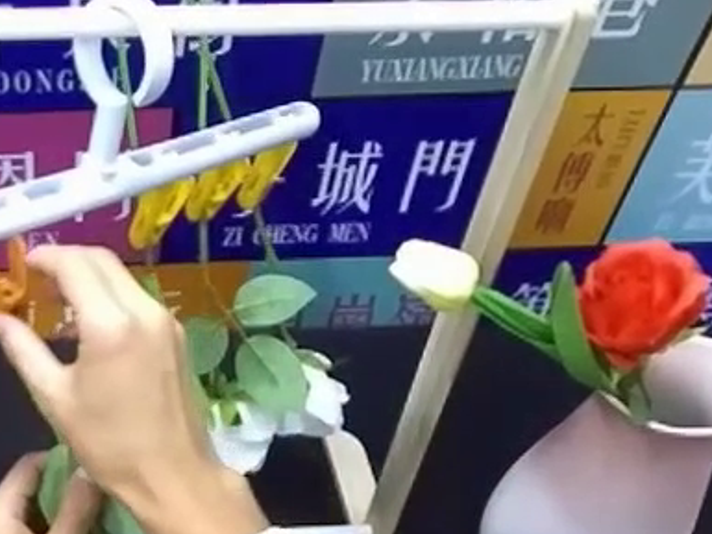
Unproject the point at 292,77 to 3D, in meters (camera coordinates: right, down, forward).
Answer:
(-0.052, -0.151, 0.815)

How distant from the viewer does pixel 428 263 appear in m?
0.57

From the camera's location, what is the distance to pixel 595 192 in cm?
99.4

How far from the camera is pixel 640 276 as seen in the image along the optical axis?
621mm

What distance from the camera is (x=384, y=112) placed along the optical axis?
871 millimetres

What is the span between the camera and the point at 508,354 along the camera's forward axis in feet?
2.36

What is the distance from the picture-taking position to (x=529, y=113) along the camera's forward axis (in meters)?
0.56

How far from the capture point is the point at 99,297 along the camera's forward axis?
432mm

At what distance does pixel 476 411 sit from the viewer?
2.443ft

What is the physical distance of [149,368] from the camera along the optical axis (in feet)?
1.42
